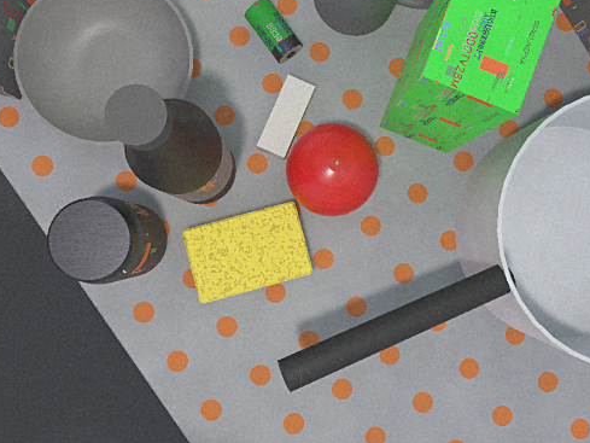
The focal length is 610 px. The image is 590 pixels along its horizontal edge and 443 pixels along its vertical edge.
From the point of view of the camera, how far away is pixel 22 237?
1.45 meters

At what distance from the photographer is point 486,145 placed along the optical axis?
532 mm

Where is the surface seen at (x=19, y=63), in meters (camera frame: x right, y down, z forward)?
(-0.219, -0.126, 0.491)

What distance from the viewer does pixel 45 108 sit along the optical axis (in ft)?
1.63

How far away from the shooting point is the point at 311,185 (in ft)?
1.52

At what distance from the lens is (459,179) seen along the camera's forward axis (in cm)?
53.1

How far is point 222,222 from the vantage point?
0.50 m

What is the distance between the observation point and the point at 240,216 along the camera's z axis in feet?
1.65

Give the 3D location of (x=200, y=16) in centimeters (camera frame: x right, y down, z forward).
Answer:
(-8.2, -18.0, 53.2)

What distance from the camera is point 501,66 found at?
1.196 ft

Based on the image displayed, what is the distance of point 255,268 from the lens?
0.50m
